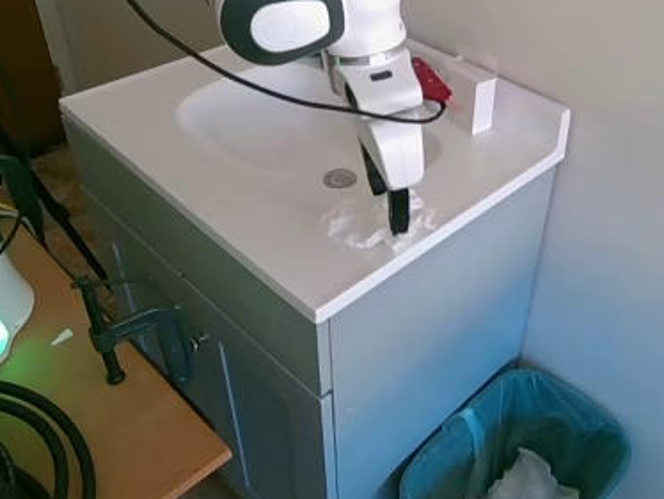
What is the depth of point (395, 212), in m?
0.762
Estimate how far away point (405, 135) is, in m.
0.667
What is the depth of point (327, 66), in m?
0.699
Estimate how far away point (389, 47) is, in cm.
67.4
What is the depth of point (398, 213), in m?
0.766
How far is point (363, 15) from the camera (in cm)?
64.8
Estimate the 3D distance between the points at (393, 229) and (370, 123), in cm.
16.3
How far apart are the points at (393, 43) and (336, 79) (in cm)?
6.6
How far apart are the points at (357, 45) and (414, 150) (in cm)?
11.4
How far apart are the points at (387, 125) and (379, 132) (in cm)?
1.1
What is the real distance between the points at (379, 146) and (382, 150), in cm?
0.5
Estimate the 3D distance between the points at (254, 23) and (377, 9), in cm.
11.5
